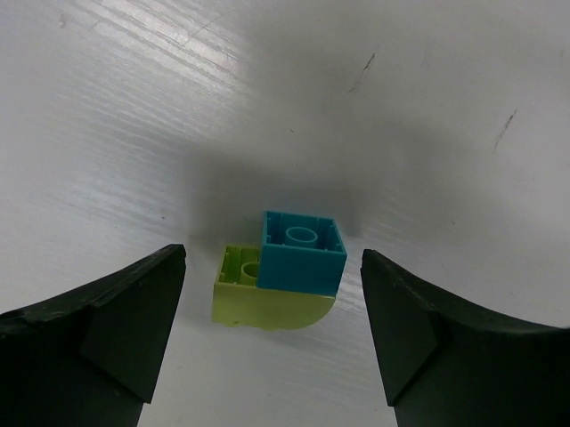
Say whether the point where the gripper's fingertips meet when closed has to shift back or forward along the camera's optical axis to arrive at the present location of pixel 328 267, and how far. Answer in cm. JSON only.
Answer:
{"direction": "back", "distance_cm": 1.9}

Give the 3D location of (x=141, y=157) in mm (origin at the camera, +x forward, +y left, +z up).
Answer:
(146, 60, 25)

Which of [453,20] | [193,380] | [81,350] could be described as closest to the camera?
[81,350]

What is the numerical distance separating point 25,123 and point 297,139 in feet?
0.360

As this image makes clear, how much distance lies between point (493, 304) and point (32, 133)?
9.07 inches

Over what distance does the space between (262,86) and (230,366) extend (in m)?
0.147

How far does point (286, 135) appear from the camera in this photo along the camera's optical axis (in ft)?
0.473

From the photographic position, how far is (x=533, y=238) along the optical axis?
6.56 inches

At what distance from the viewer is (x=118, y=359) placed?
0.092 meters

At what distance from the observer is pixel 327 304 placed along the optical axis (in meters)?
0.137

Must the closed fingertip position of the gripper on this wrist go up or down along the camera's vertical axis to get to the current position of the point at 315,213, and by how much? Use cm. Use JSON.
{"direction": "up", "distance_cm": 1.8}

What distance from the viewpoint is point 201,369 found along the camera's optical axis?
194 millimetres

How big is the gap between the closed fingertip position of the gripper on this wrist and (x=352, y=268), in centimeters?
4.5

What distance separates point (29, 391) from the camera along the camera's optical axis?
6.3cm

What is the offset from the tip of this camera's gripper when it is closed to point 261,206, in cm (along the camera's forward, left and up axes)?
(0.7, 0.4, 2.1)

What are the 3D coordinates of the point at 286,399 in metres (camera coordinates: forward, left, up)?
(0.205, -0.001, -0.108)

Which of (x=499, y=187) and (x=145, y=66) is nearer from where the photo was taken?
(x=145, y=66)

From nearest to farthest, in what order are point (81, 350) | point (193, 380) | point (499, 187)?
point (81, 350) → point (499, 187) → point (193, 380)

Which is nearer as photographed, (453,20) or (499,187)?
(453,20)

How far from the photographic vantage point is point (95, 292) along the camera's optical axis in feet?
0.302

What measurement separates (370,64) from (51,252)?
0.164 metres

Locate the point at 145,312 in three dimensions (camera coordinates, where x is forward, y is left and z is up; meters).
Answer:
(0.109, 0.044, -0.030)

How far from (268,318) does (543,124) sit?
14.0 cm

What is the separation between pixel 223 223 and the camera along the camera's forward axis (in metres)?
0.158

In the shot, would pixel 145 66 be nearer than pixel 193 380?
Yes

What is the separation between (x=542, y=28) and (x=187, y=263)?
17.5 cm

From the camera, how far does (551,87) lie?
13.9cm
